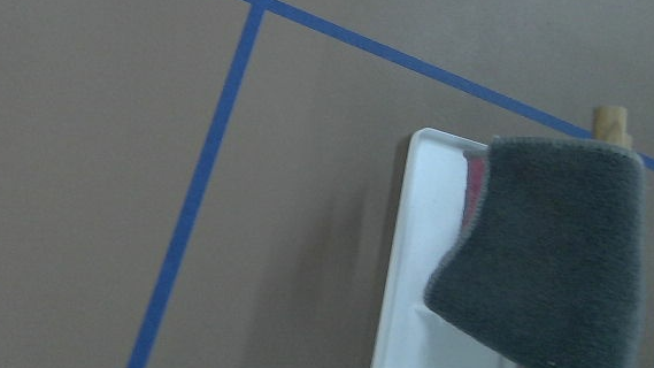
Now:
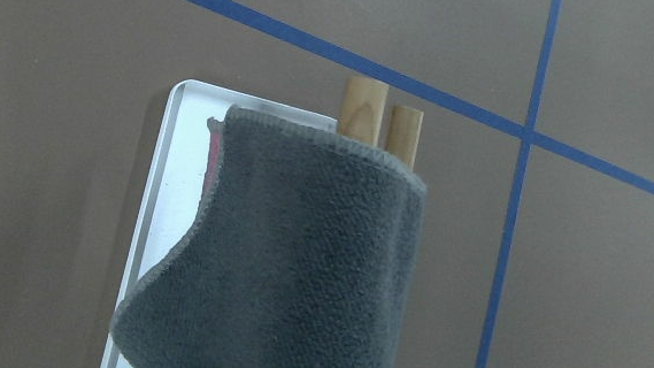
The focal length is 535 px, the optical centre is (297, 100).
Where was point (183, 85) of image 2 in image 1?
[421, 132]
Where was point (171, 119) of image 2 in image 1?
[413, 157]
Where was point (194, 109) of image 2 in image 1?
[428, 151]
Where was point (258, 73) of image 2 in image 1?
[467, 123]
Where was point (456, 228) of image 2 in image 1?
hidden
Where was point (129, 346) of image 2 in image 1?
[447, 301]
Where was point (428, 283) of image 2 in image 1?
hidden
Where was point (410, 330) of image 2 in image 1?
hidden
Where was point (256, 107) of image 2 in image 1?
[469, 149]
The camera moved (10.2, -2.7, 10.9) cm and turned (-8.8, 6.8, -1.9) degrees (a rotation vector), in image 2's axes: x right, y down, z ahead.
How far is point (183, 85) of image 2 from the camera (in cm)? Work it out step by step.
Same point in image 1: (421, 132)
Lens distortion: small
Corrected for the turn = (421, 132) rotated by (8.8, -6.8, 1.9) degrees = (356, 53)
Shift in x = 356 - 183 = 173 px
Pixels from centre = 356 - 297 = 59 px
Depth = (focal length * move right - pixels from centre * move ahead) / shift = (535 * 10.2 - 59 * 10.9) / 173 = (5457 - 643.1) / 173 = 4813.9 / 173 = 27.8 cm
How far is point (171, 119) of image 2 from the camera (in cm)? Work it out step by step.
Same point in image 1: (413, 157)
Lens distortion: small
Corrected for the turn = (413, 157) rotated by (8.8, -6.8, 1.9) degrees = (347, 77)
Shift in x = 347 - 171 = 176 px
Pixels from centre = 347 - 297 = 50 px
Depth = (focal length * move right - pixels from centre * move ahead) / shift = (535 * 10.2 - 50 * 10.9) / 176 = (5457 - 545) / 176 = 4912 / 176 = 27.9 cm
